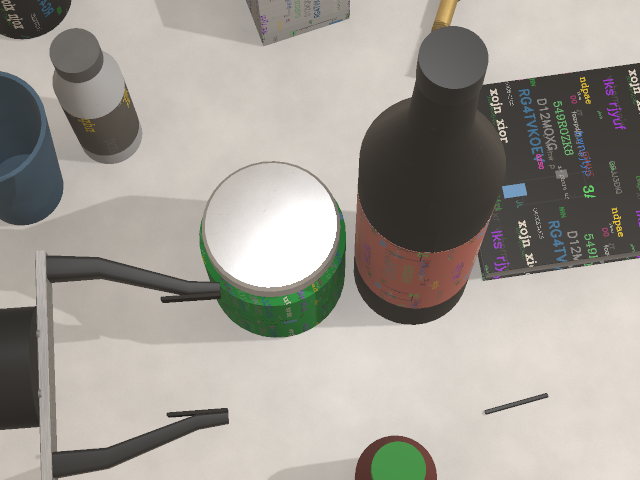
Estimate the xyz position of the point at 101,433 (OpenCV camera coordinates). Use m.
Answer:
(-0.139, 0.123, 0.762)

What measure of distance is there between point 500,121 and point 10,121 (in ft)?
1.07

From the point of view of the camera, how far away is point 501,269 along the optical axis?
77.6 centimetres

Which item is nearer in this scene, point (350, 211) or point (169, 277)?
point (169, 277)

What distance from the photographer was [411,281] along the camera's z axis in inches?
27.25

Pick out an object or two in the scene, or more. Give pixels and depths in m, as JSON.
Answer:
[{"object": "bottle", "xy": [428, 185], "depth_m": 0.583}]

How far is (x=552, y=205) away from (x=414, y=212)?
21.8cm

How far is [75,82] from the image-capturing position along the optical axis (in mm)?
719

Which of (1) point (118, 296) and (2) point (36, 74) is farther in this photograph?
(2) point (36, 74)

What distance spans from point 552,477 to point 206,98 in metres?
0.35

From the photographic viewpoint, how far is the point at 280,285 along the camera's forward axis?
0.69m

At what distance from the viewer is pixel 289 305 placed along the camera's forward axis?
2.320ft

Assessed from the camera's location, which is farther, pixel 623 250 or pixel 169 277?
pixel 623 250

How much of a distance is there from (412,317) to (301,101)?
0.18 meters

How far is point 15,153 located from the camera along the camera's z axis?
0.82m

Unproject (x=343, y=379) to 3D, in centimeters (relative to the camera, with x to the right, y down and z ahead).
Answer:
(1.5, 9.0, 77.1)

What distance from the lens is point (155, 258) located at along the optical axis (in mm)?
799

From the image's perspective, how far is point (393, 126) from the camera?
0.58 m
